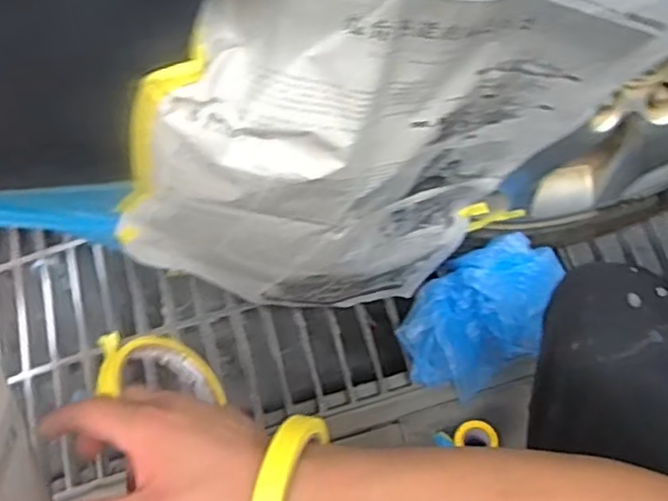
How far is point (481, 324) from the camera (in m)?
0.741
